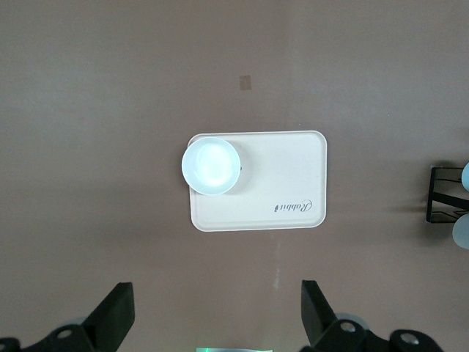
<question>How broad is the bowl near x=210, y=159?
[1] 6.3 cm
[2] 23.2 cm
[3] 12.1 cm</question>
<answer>3</answer>
